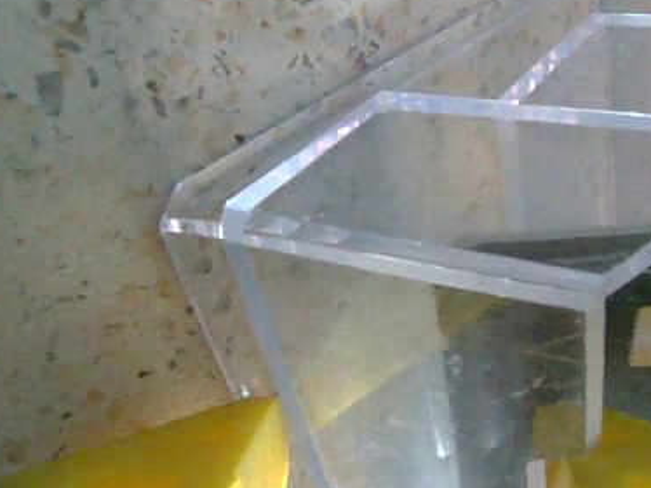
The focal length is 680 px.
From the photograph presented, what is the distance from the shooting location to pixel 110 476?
0.243ft

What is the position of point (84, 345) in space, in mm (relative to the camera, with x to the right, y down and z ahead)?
(-27, 11, 81)

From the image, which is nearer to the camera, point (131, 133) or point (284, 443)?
point (131, 133)

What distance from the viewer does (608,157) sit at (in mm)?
85

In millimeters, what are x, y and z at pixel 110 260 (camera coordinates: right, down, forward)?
(-24, 2, 79)

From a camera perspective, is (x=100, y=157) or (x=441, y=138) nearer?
(x=100, y=157)

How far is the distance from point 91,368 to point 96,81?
34mm

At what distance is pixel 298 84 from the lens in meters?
0.086

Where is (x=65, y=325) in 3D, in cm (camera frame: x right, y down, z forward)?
(-2.8, 0.9, 7.8)

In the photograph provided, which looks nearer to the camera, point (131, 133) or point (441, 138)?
point (131, 133)

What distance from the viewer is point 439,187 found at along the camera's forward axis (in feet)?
0.313

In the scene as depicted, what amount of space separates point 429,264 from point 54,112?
0.040 m

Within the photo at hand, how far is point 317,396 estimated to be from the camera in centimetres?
9.3

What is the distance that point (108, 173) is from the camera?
0.244 feet

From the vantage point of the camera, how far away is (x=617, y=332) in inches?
3.19

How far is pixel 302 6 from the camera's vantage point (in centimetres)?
8.1

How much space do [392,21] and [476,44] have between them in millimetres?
16

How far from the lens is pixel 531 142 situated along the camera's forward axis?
0.091 metres

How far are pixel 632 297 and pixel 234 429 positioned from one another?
0.049 m

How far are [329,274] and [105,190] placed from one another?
26 millimetres

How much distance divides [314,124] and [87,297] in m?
0.034
